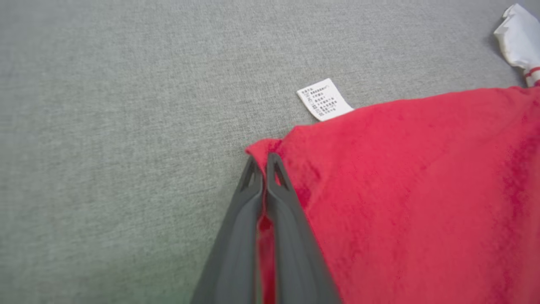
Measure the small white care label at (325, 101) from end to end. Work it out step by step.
True span ~ 2.6 cm
Endpoints: (313, 84), (335, 116)
Apparent span = sqrt((335 - 313)**2 + (116 - 84)**2) = 39 px
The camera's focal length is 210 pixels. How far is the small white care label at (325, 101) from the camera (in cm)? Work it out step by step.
Depth = focal length * true span / apparent span = 210 * 2.6 / 39 = 14.0 cm
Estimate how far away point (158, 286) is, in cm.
9.0
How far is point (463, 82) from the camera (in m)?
0.153
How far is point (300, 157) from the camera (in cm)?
11.5
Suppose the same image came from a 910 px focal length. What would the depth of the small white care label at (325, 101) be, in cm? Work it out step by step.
Depth = focal length * true span / apparent span = 910 * 2.6 / 39 = 60.7 cm
